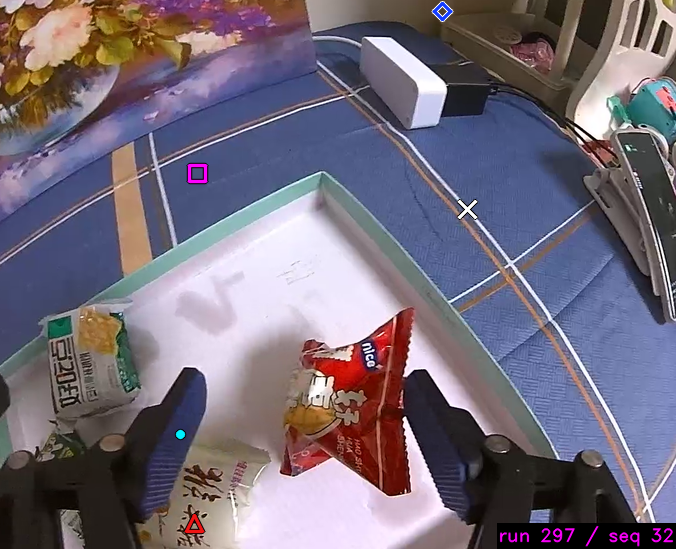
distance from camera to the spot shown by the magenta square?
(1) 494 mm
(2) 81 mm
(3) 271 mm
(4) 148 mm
3
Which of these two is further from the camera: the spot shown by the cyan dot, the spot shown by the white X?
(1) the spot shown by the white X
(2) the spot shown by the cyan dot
1
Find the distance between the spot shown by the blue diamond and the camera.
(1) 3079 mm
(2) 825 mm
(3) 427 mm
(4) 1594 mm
3
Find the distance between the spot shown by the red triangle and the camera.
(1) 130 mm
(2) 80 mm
1
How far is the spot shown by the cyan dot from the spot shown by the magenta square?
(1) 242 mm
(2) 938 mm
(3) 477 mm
1
